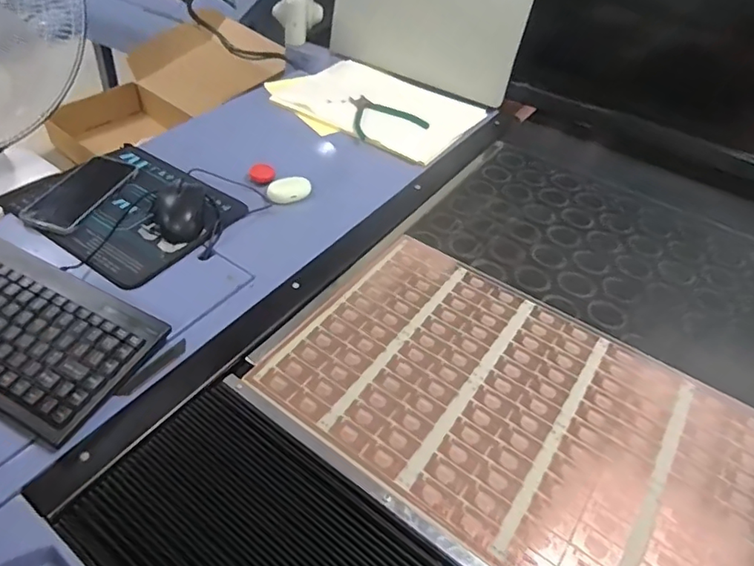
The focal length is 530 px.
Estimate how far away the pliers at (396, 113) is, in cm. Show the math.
Opposite edges: (356, 135), (428, 123)
Real size across the line of sight ≈ 12.5 cm
Size in the image = √((428 - 356)² + (135 - 123)²) = 73 px
Distance = focal length × real size / size in the image = 530 × 12.5 / 73 = 90.8 cm
